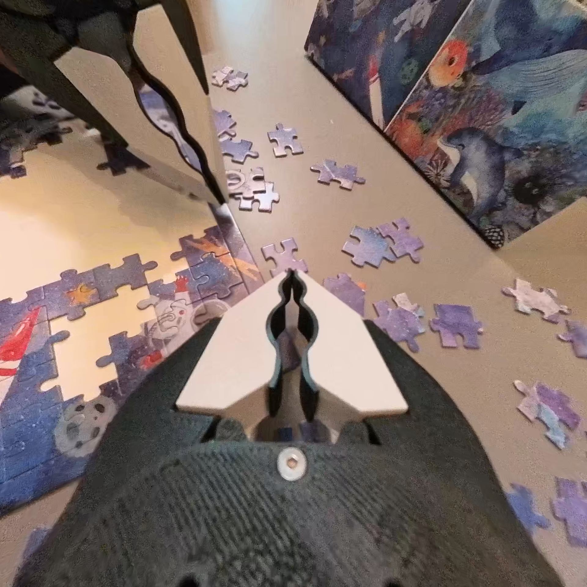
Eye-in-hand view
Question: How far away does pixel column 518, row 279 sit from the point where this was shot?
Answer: It's about 19.4 centimeters away.

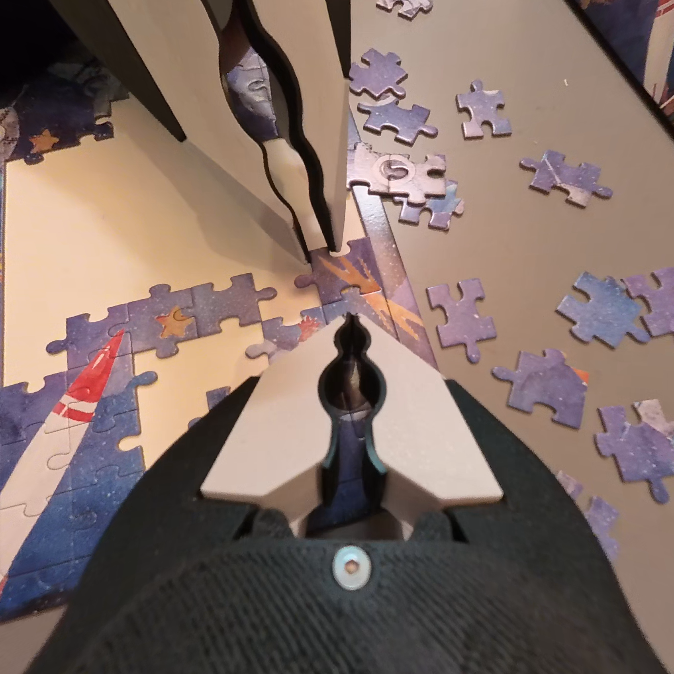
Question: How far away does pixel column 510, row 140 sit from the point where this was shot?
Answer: It's about 18.3 centimeters away.

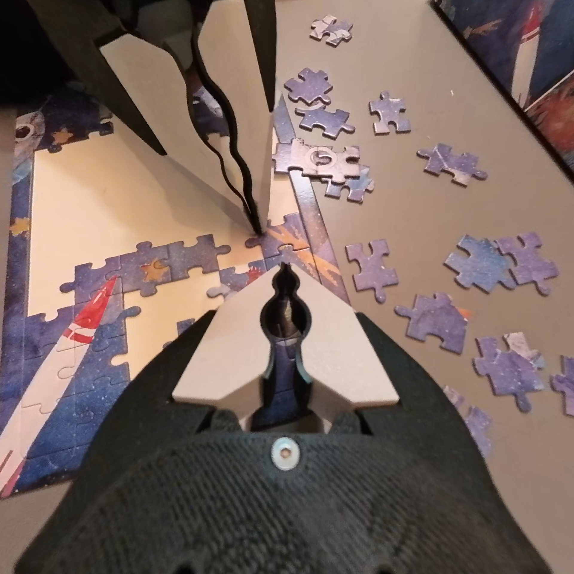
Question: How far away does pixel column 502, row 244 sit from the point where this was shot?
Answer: It's about 15.7 centimeters away.

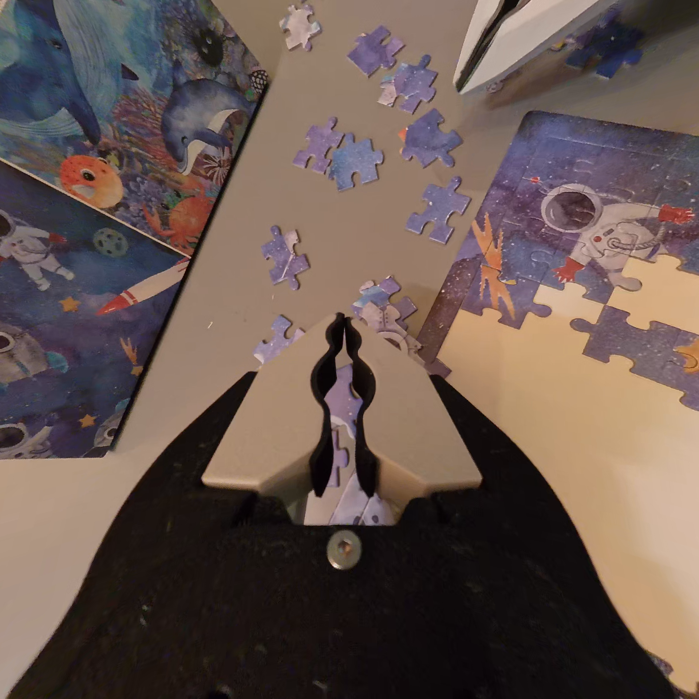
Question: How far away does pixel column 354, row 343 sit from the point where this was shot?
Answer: It's about 12.3 centimeters away.

